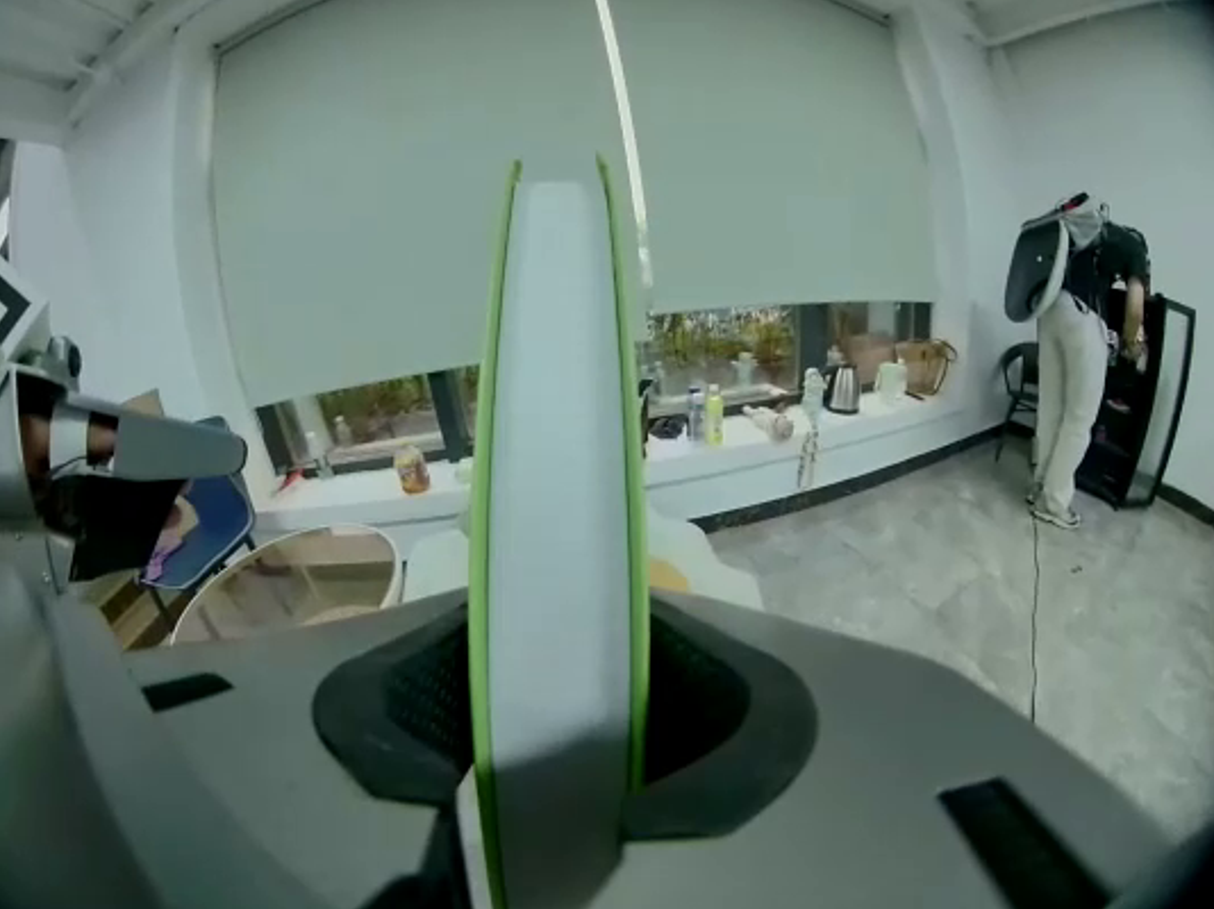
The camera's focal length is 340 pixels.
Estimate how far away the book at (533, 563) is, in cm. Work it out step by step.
Actual size ≈ 3.9 cm
Opposite edges: (471, 563), (644, 563)
Size in pixels = 644 - 471 = 173 px
Depth = focal length × actual size / size in pixels = 340 × 3.9 / 173 = 7.7 cm
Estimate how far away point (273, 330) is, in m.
1.14
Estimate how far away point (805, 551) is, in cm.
112.4
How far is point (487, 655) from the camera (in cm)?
6.9
